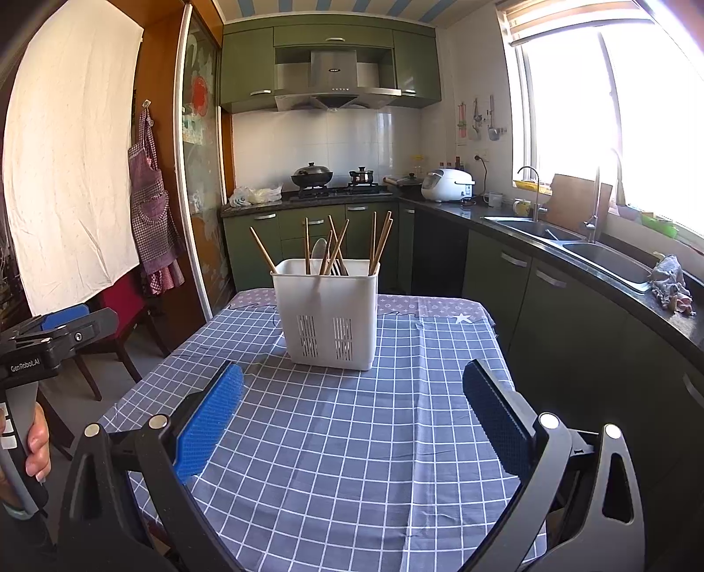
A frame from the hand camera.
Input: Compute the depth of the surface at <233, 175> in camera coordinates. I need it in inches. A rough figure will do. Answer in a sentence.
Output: The surface at <233, 175> has a depth from the camera of 79 in.
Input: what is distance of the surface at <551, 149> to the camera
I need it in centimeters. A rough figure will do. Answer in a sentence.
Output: The surface at <551, 149> sits 107 cm from the camera.
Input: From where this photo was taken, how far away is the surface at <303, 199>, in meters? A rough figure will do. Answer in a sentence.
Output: Looking through the camera, the surface at <303, 199> is about 1.82 m away.
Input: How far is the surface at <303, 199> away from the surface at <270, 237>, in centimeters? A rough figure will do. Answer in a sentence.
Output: The direct distance between the surface at <303, 199> and the surface at <270, 237> works out to 35 cm.
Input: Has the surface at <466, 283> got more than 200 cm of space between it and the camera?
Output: no
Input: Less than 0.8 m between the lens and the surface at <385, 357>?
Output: yes
